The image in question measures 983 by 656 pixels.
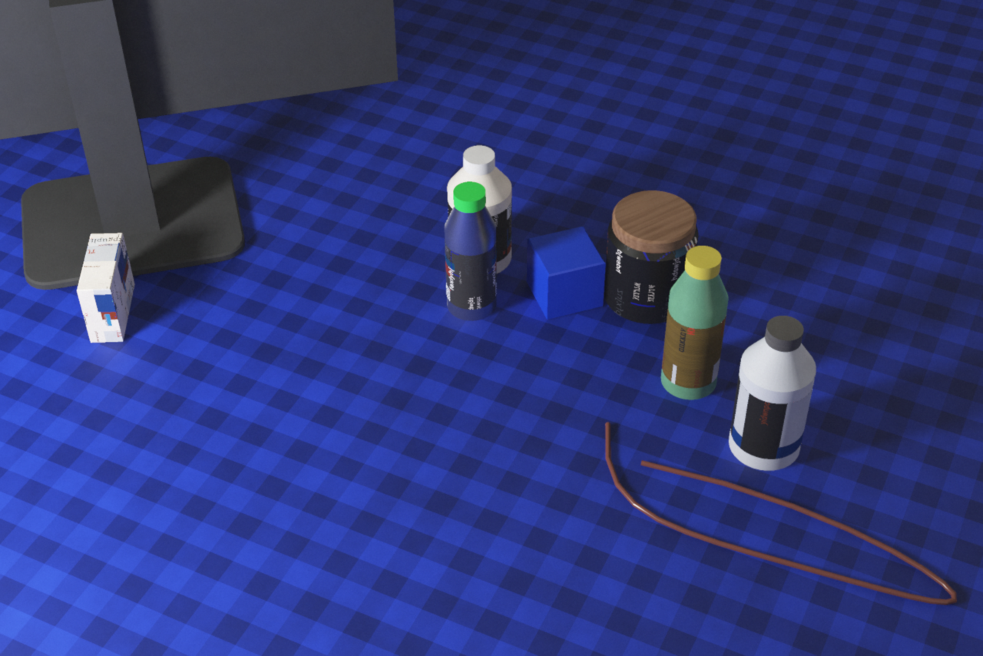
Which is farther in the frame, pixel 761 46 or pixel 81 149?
pixel 761 46

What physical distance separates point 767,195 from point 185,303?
61.5cm

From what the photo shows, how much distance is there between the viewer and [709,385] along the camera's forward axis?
135.2cm

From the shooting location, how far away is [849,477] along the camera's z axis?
1.288 meters

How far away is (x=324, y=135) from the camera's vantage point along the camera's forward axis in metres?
1.653

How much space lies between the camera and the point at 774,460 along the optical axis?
1.285 m

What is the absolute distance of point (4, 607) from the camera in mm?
1194

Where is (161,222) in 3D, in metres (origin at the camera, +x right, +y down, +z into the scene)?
(-0.340, -0.109, 1.529)

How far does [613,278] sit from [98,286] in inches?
18.91

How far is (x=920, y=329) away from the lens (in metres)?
1.421

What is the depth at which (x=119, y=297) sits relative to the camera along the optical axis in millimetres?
1405

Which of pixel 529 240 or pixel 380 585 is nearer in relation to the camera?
pixel 380 585

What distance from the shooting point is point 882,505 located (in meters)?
1.265

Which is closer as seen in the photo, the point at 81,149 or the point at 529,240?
the point at 529,240

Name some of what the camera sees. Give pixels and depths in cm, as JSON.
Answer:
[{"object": "box", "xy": [106, 287], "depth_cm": 137.1}, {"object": "monitor", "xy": [157, 74], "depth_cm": 142.8}]

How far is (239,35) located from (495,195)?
0.947ft

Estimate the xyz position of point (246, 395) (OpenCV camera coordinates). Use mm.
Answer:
(-225, 62, 1364)

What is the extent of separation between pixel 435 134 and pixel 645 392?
44.9 cm
